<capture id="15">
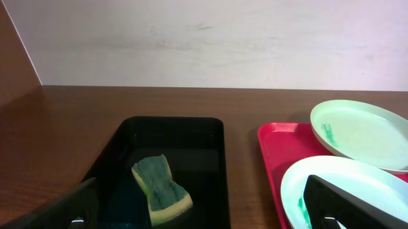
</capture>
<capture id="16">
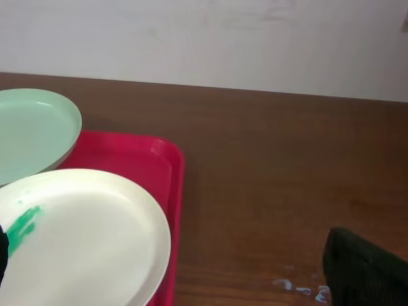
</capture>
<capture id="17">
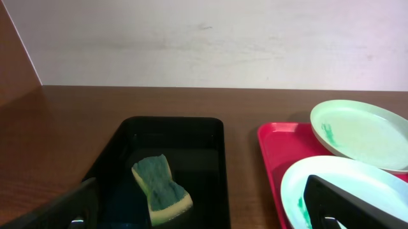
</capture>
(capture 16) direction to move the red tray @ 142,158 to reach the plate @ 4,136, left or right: left
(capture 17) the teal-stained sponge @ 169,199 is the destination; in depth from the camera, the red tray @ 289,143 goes closer
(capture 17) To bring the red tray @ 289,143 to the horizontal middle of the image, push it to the left.
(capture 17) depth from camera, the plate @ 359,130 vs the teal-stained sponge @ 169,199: farther
